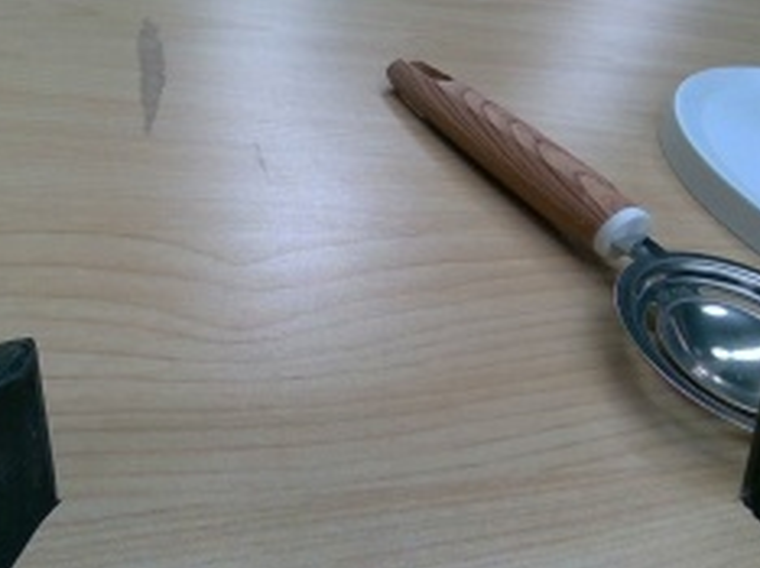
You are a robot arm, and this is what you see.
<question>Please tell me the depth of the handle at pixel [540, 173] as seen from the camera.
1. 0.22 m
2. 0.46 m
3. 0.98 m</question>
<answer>1</answer>
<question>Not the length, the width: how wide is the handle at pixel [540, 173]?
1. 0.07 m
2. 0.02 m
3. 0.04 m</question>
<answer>2</answer>
